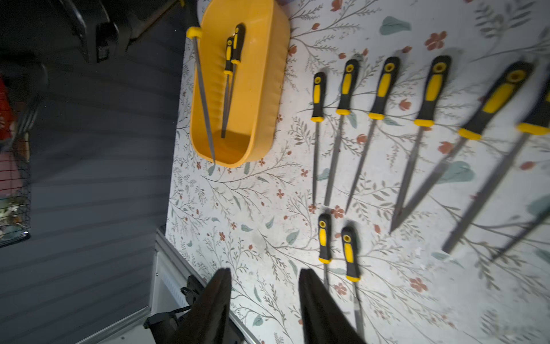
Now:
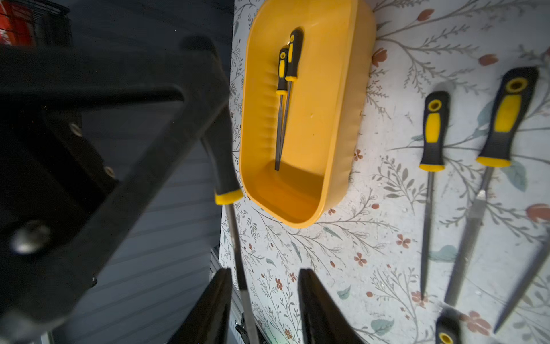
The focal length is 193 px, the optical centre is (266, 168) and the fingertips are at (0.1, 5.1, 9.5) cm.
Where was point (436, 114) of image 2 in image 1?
[318, 85]
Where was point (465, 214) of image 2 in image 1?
[333, 147]
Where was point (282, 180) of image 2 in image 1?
[226, 144]
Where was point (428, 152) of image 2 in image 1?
[315, 109]
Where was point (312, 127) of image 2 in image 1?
[250, 100]
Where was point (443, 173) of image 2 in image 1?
[323, 123]
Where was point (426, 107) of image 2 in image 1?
[314, 81]
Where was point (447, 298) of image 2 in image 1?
[325, 202]
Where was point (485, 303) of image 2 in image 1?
[341, 198]
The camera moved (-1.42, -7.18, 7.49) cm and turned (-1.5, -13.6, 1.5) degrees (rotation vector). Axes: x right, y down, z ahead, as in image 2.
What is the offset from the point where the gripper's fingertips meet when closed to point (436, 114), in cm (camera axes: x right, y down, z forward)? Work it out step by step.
Same point in image 1: (318, 85)
Lens distortion: small
Corrected for the turn = (318, 85) rotated by (1.5, 13.6, -1.5) degrees = (370, 68)
Parallax in x = 370 - 436 = -66 px
Pixels from centre = 370 - 266 = 104 px
Depth = (focal length * move right - pixels from centre * move ahead) / parallax = (193 * (-1.42) - 104 * 7.49) / (-66) = (-274.06 - 778.96) / (-66) = -1053.02 / (-66) = 16.0 cm
Right of the camera ≈ 14.1 cm
Down from the camera ≈ -4.1 cm
From the fingertips = (right, down, depth) - fingertips = (14.1, -4.1, 16.0) - (0.1, 5.1, 9.5) = (14.0, -9.2, 6.5) cm
Between the fingers? no
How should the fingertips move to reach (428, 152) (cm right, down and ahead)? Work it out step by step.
Same point in image 1: (315, 109)
Lens distortion: small
Corrected for the turn = (315, 109) rotated by (1.5, 13.6, -1.5) degrees = (367, 95)
Parallax in x = 367 - 428 = -61 px
Pixels from centre = 367 - 266 = 101 px
Depth = (focal length * move right - pixels from centre * move ahead) / parallax = (193 * (-1.42) - 101 * 7.49) / (-61) = (-274.06 - 756.49) / (-61) = -1030.55 / (-61) = 16.9 cm
Right of the camera = (x - centre x) * depth / focal length = (428 - 266) * 16.9 / 193 = 14.2 cm
Down from the camera = (y - centre y) * depth / focal length = (152 - 168) * 16.9 / 193 = -1.4 cm
From the fingertips = (right, down, depth) - fingertips = (14.2, -1.4, 16.9) - (0.1, 5.1, 9.5) = (14.1, -6.5, 7.4) cm
Between the fingers? no
